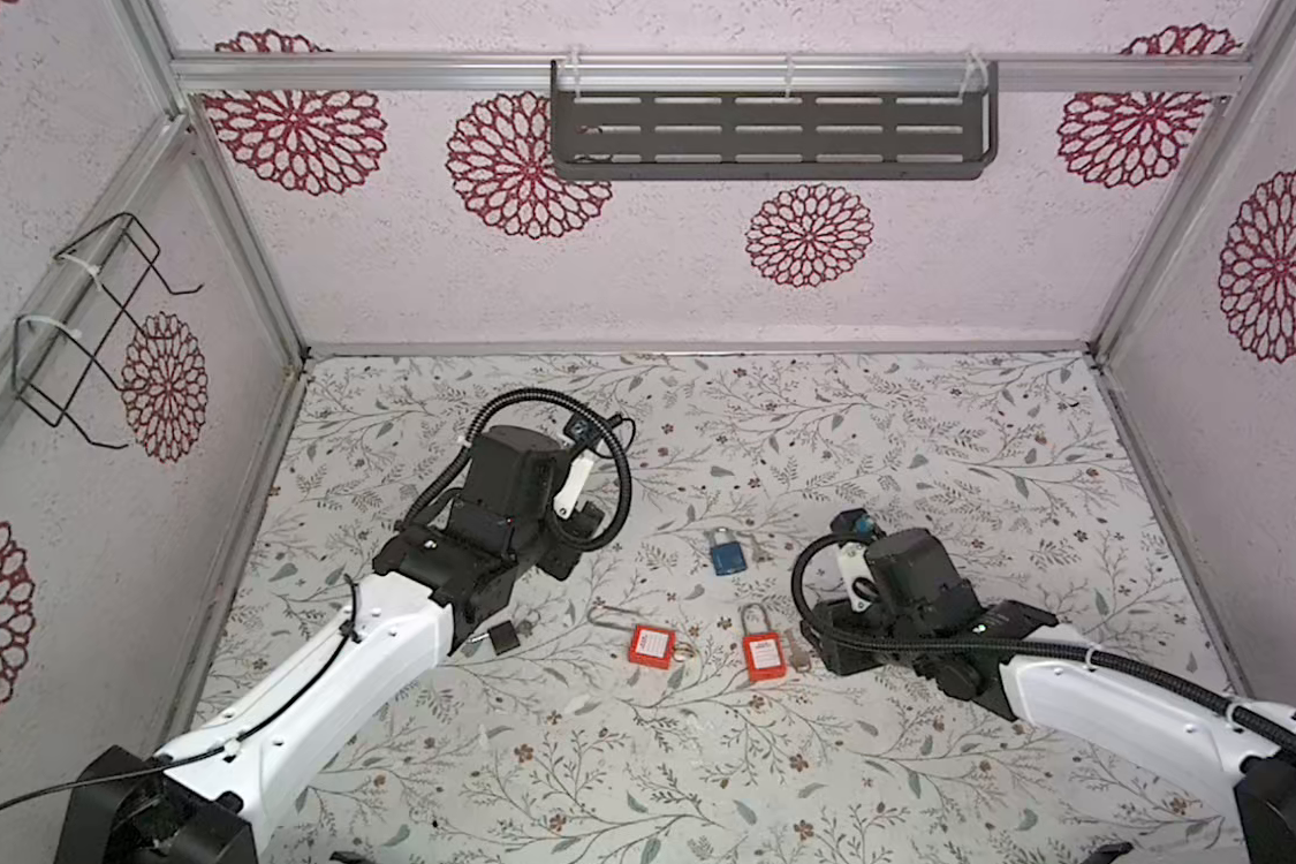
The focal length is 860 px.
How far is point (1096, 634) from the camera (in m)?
0.963
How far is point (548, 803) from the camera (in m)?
0.847
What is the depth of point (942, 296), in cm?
122.6
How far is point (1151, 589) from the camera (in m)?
0.998
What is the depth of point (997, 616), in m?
0.662
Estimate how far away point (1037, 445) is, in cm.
113.5
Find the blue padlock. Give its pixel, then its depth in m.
(729, 561), 1.007 m
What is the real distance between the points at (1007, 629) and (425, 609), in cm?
42.3
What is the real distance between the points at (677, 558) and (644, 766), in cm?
24.6
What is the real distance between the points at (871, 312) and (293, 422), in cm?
83.0
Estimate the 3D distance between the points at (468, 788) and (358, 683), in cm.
40.7
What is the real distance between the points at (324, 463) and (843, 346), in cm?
74.3
